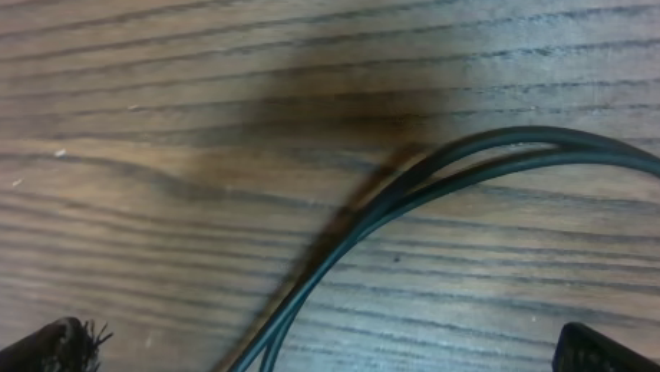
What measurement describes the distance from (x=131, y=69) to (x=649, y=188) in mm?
143

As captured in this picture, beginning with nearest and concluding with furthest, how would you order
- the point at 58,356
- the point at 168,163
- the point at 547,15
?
the point at 58,356, the point at 547,15, the point at 168,163

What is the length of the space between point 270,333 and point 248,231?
3.1cm

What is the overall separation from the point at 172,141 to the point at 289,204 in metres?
0.039

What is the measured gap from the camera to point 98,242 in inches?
5.74

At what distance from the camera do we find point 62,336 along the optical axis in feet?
0.282

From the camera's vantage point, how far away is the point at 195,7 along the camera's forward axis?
4.97 inches

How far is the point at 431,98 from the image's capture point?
0.121m

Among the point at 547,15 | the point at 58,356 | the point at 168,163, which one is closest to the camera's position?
the point at 58,356

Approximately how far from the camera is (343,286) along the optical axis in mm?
135

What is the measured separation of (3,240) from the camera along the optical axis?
152mm

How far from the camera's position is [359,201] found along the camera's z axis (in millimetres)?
129

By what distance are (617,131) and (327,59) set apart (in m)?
0.075

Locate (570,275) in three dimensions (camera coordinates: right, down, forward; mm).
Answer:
(64, 24, 123)

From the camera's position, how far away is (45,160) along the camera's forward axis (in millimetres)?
143

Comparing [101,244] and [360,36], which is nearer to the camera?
[360,36]

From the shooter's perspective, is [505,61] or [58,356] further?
[505,61]

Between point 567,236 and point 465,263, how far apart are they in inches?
1.06

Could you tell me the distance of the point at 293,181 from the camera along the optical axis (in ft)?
0.430

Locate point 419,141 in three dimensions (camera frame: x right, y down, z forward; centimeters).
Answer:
(2.4, -1.2, 12.3)

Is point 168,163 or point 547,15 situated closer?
point 547,15

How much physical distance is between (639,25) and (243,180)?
108 mm

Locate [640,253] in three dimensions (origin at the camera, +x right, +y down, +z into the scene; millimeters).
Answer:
(80, 17, 119)
